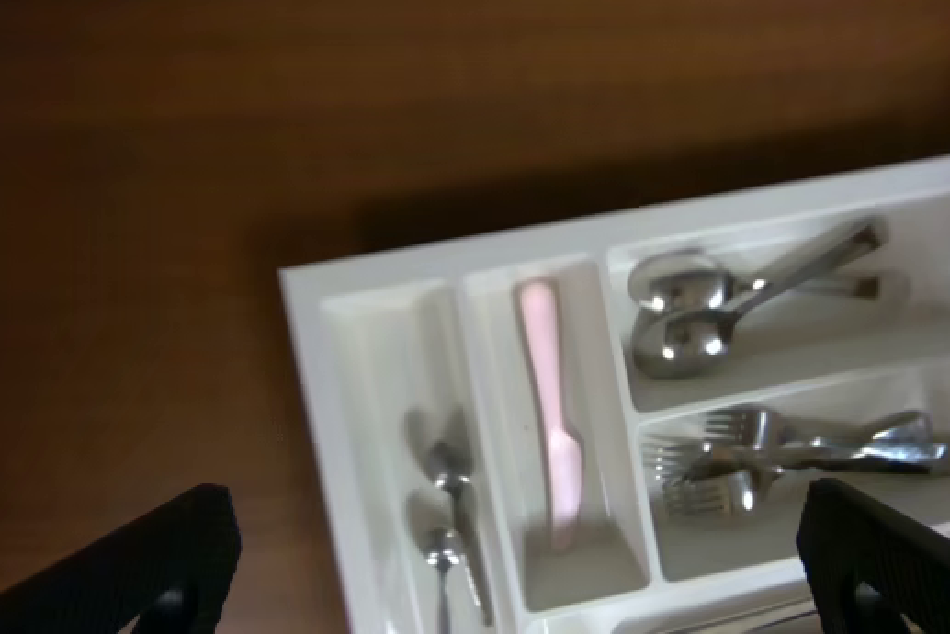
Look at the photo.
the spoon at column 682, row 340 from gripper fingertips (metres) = 0.31
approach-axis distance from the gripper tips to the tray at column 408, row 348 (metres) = 0.26
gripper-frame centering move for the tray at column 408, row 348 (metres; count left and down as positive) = 0.07, 0.12
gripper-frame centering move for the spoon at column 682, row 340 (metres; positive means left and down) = -0.10, 0.12
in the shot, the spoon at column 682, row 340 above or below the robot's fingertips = above
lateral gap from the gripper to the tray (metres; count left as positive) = 0.07
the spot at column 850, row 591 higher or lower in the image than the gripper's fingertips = lower
